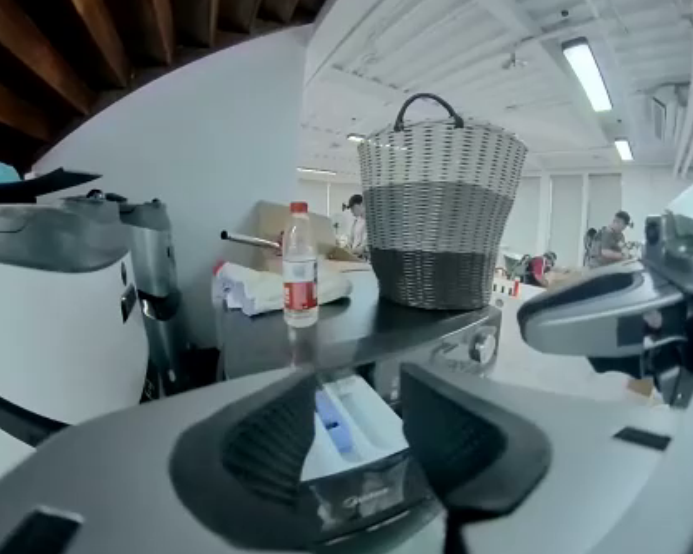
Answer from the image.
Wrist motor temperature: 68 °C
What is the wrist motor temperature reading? The wrist motor temperature is 68 °C.
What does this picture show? A robot gripper is in front of a dark-topped appliance with an open drawer, with a woven basket, a plastic bottle and some cloth on top, in a bright room with people in the background.
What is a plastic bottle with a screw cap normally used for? It is normally used for holding drinks or other liquids.
What distance separates the woven basket near 442,223 from the camera? 50 cm
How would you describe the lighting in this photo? Bright, with overhead lights.
